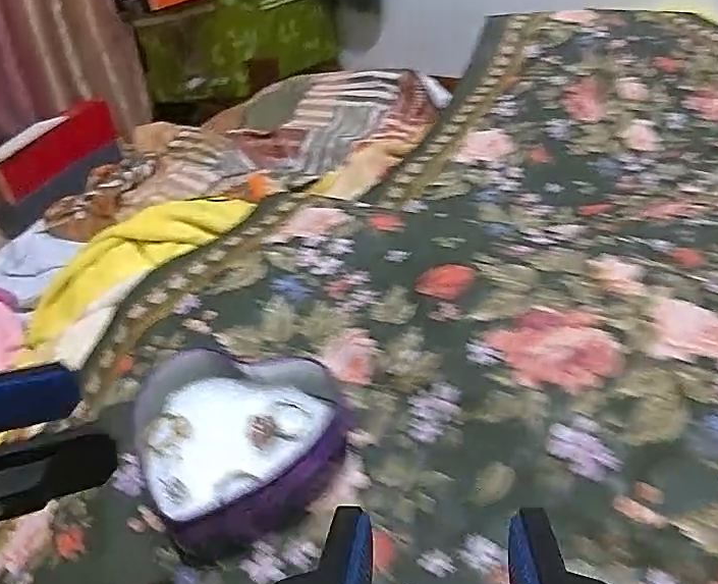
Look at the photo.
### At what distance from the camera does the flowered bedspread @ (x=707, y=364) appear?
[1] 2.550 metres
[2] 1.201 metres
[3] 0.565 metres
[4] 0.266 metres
4

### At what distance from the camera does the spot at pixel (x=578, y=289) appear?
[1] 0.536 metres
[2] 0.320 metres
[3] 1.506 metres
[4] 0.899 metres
2

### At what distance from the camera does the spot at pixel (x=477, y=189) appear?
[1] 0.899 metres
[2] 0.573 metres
2

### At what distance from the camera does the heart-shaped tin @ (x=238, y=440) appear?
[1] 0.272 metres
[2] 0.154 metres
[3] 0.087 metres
1

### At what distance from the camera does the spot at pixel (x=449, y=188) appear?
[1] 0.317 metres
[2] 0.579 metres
2

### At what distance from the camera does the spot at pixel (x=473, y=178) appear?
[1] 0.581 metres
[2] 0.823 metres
1

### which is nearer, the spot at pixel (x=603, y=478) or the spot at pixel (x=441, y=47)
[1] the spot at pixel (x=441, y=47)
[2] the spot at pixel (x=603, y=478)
2

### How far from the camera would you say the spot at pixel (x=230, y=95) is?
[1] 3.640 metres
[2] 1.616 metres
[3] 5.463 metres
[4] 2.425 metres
2

